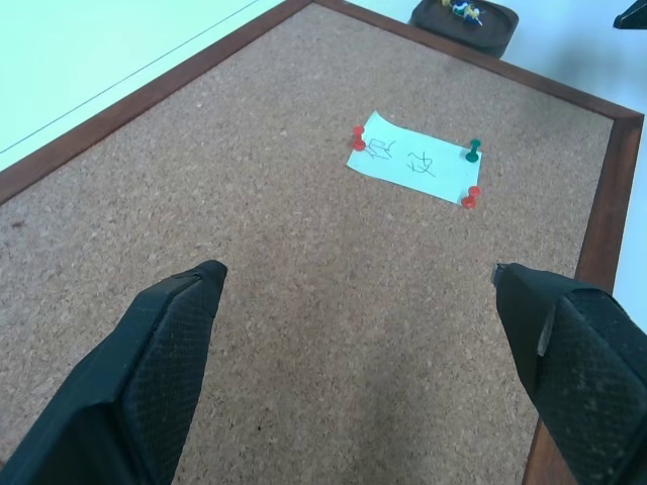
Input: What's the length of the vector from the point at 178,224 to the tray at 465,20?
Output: Approximately 12.7 inches.
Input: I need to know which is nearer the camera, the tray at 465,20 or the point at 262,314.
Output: the point at 262,314
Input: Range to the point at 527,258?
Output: It's about 8.2 inches away.
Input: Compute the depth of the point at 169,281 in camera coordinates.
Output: 3.3 inches or so.
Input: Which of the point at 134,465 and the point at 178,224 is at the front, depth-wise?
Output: It's the point at 134,465.
